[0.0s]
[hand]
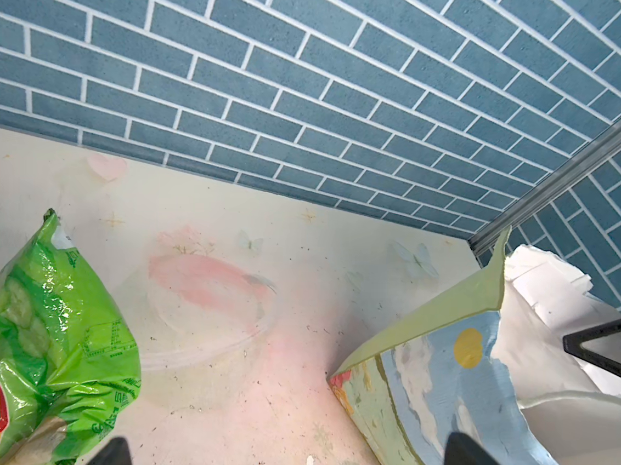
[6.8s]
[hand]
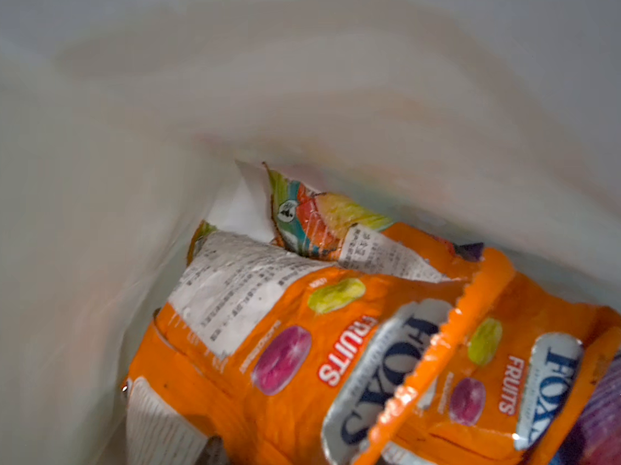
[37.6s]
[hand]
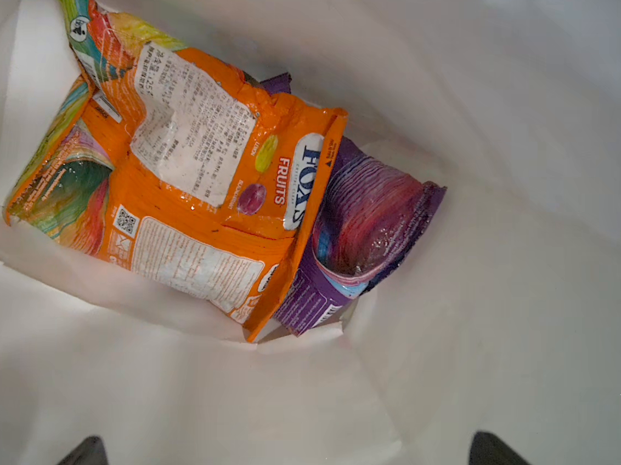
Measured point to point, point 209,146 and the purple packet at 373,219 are 9.5 cm apart.
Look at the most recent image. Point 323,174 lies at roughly 18.9 cm from the camera.
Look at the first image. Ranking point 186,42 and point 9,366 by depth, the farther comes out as point 186,42.
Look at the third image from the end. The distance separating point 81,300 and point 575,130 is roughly 83.8 cm.
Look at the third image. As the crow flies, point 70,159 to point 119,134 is 3.2 cm.
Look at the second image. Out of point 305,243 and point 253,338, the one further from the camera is point 305,243.
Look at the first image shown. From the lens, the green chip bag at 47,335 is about 25.3 cm away.
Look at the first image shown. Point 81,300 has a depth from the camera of 27.0 cm.
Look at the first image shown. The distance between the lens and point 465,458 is 8.4 cm.
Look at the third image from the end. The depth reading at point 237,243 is 54.3 cm.
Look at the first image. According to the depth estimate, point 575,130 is 72.3 cm from the camera.
